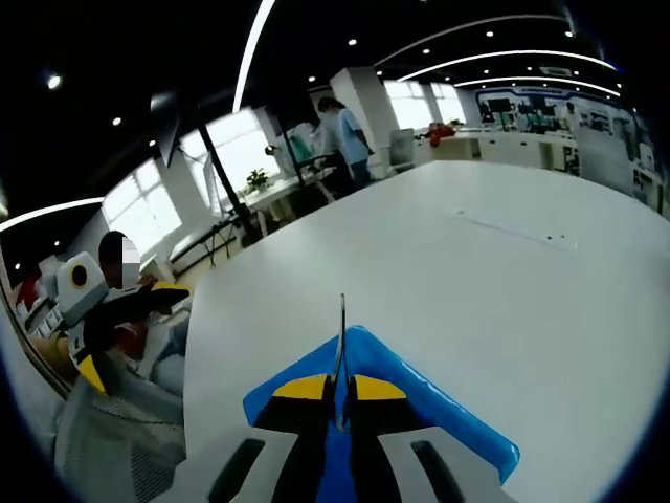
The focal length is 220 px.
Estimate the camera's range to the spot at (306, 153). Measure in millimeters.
That's 1583 mm.

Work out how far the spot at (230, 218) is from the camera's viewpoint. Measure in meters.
Estimated at 0.684 m.

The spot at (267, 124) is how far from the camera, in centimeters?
Roughly 332.7 cm.

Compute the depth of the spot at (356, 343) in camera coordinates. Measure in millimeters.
Approximately 177 mm.

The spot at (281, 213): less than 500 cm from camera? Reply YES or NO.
YES

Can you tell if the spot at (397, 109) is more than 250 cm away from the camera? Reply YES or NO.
YES

